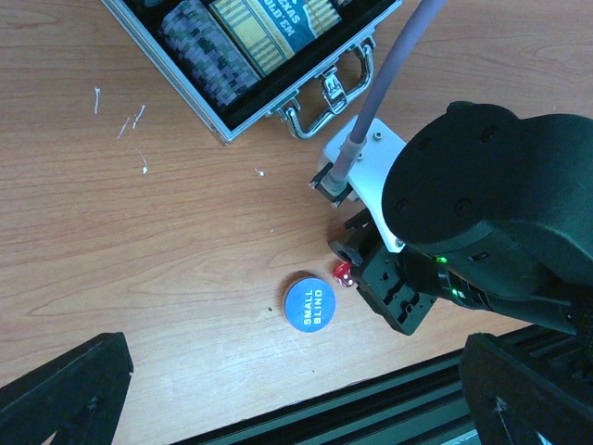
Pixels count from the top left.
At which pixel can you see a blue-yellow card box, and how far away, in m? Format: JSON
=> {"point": [270, 28], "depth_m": 0.28}
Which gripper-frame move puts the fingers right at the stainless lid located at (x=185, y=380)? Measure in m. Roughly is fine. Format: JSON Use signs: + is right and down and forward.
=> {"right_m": null, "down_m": null, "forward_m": null}
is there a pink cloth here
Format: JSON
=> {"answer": false}
